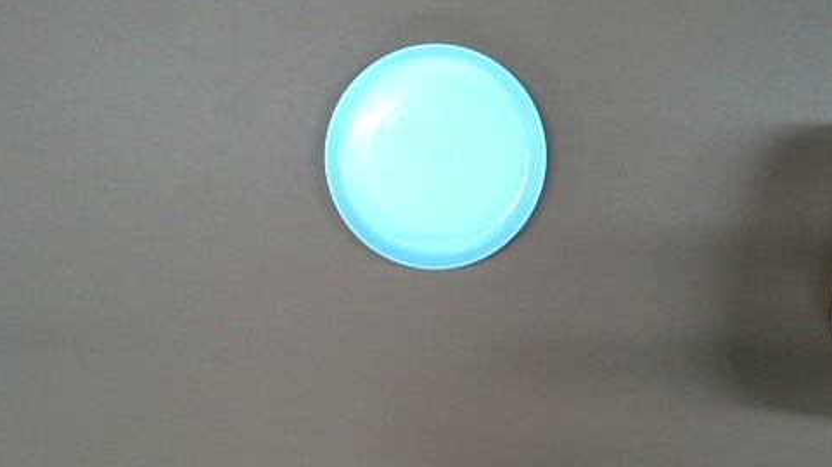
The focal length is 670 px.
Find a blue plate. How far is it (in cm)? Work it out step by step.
Position in the image: (433, 147)
Opposite edges: (435, 44), (435, 268)
Size in the image = 268 - 44 = 224 px
Actual size: about 18.6 cm
Distance from the camera = focal length * actual size / size in the image = 670 * 18.6 / 224 = 55.6 cm
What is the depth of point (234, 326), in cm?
61.3
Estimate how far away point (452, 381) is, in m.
0.62
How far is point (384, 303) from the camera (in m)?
0.60
